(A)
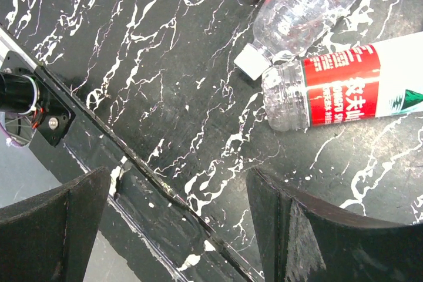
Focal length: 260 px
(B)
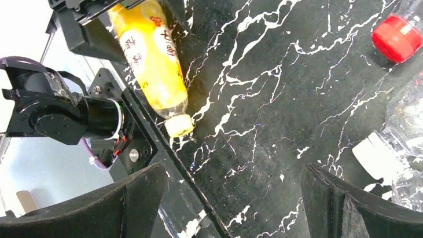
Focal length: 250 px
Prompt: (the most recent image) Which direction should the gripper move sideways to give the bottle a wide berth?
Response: Right.

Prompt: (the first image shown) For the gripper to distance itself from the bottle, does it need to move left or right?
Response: Left.

